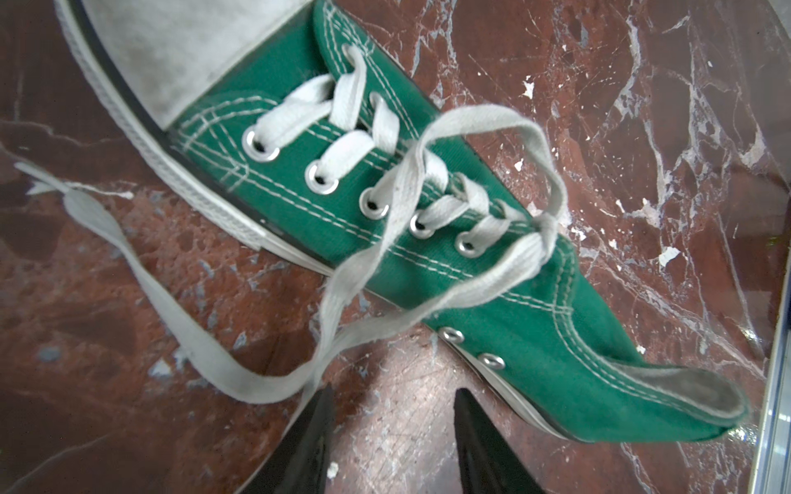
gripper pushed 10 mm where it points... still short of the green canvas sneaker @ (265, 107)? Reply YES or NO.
YES
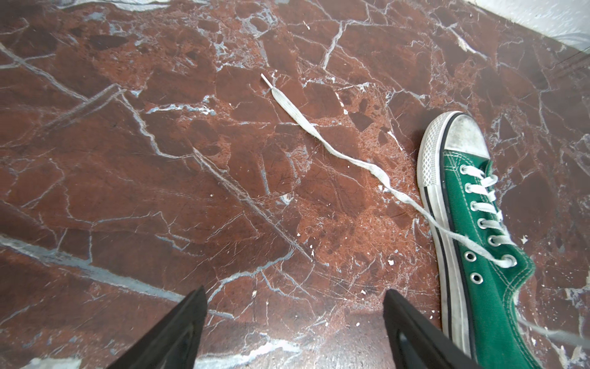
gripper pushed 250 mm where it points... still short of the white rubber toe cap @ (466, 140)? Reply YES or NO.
NO
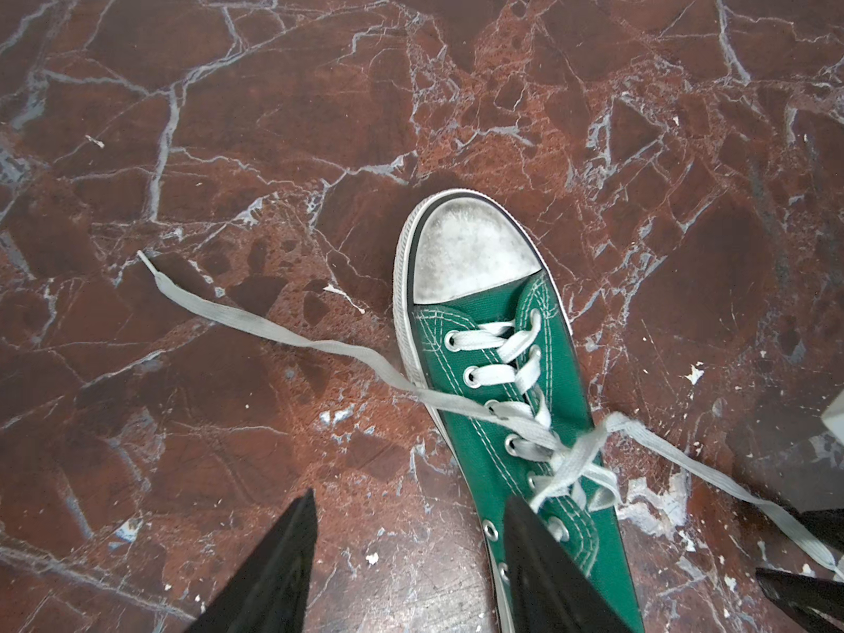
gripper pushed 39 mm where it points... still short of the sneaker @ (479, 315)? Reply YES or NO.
YES
